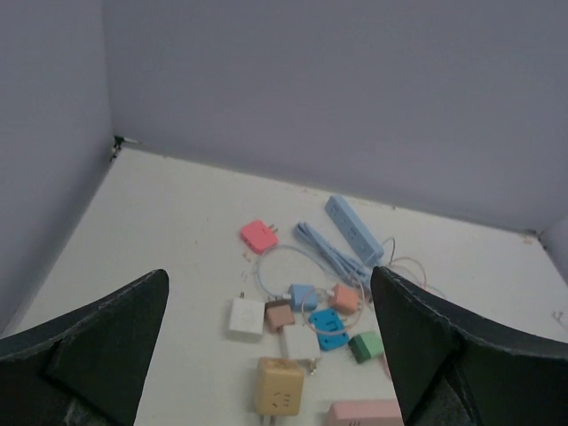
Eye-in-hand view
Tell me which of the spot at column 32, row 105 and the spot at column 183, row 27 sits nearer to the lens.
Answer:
The spot at column 32, row 105.
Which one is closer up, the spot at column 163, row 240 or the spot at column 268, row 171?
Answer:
The spot at column 163, row 240.
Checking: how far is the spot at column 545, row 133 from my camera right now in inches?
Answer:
30.1 inches.
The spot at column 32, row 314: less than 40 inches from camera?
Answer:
Yes.
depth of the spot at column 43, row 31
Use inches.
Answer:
18.0 inches.
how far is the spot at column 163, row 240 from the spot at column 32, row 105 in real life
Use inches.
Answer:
11.0 inches.
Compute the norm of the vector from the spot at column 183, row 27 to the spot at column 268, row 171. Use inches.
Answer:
13.9 inches.
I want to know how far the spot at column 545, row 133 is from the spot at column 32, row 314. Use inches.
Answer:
40.5 inches.
